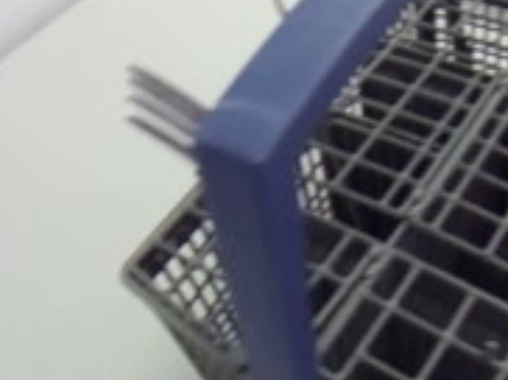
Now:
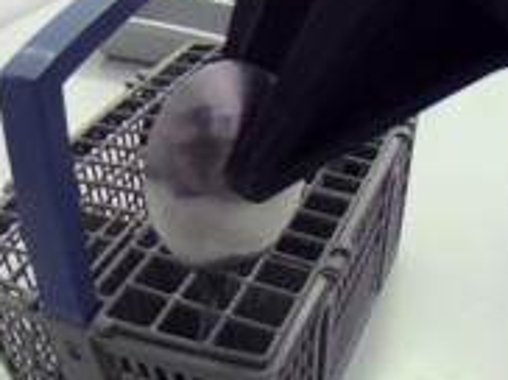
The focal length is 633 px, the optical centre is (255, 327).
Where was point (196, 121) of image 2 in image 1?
moved
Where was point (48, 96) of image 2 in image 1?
moved
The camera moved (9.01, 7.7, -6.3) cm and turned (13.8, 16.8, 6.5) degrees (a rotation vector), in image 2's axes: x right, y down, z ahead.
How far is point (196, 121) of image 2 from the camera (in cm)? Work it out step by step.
Same point in image 1: it moved, so can't triangulate
Depth ≈ 13.7 cm
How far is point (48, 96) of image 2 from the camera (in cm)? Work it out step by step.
Same point in image 1: it moved, so can't triangulate
Depth ≈ 15.6 cm
